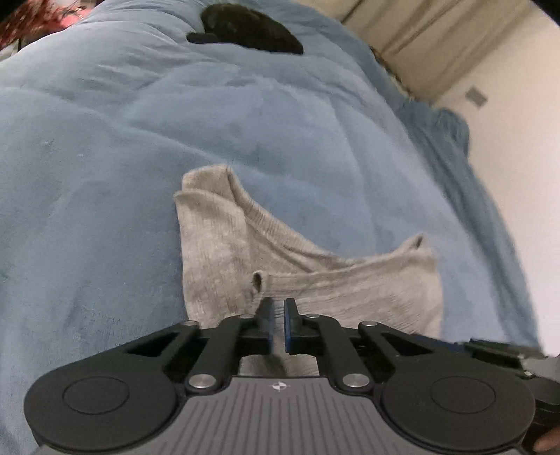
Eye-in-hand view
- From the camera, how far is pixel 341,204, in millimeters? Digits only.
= 278
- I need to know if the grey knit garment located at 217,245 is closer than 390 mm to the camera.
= yes
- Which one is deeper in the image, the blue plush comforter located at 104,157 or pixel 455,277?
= pixel 455,277
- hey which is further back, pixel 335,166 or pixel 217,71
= pixel 217,71
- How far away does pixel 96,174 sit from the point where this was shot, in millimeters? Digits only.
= 166
